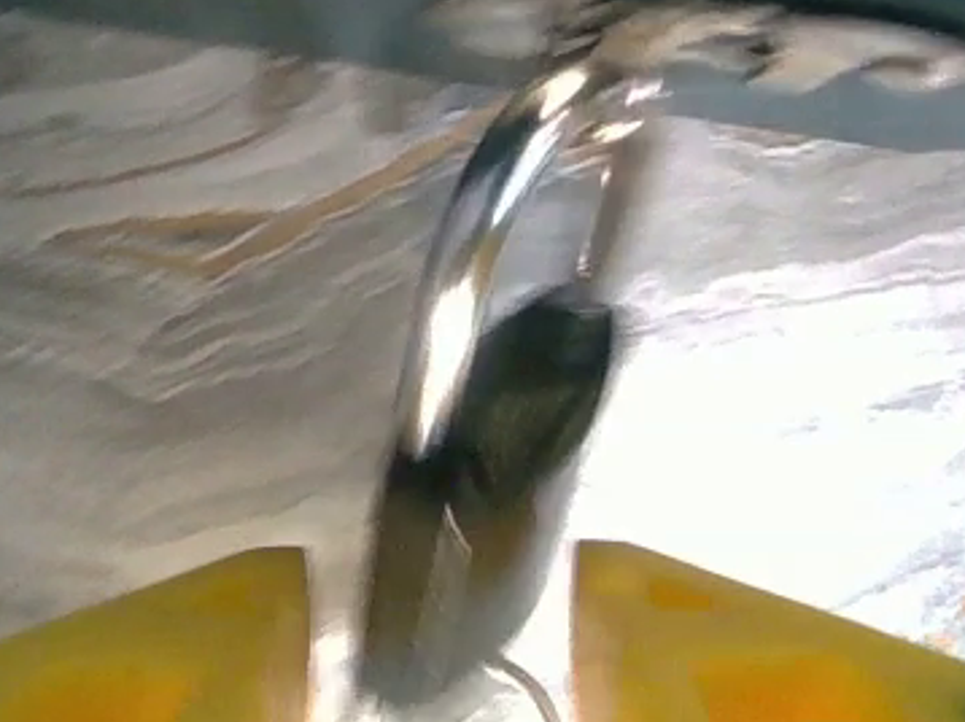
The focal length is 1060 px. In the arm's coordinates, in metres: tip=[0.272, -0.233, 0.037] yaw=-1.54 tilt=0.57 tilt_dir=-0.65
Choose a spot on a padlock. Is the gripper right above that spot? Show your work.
Padlock: pixel (500, 402)
Spot straight below the gripper: (428, 600)
Gap right in the image ~ 0.004 m
Gap up in the image ~ 0.019 m
Image right, in the arm's axes = (cos(yaw), sin(yaw)) = (cos(-1.54), sin(-1.54)) = (0.031, -1.000)
Image up, in the arm's axes = (-sin(yaw), cos(yaw)) = (1.000, 0.031)
Move = gap right * image right + gap up * image up = 0.004 * (0.031, -1.000) + 0.019 * (1.000, 0.031) = (0.019, -0.003) m
Target = tip + move = (0.272, -0.233) + (0.019, -0.003) = (0.291, -0.236) m
Distance to move = sqrt(0.019**2 + (-0.003)**2) = 0.019 m
Lined up (within 0.02 m)? 0.019 < 0.02, so yes
